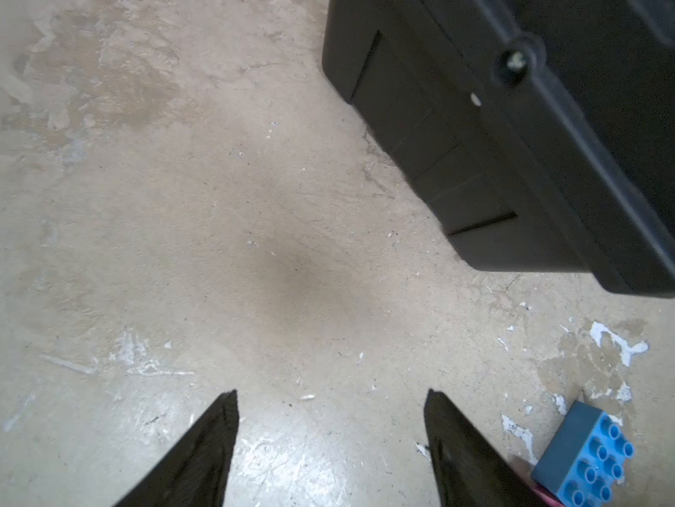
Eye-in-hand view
The long blue brick at (x=586, y=457) has a depth from the camera of 18.6 cm.
Measured left/right from the fingertips, the long blue brick at (x=586, y=457) sits 16.4 cm to the right.
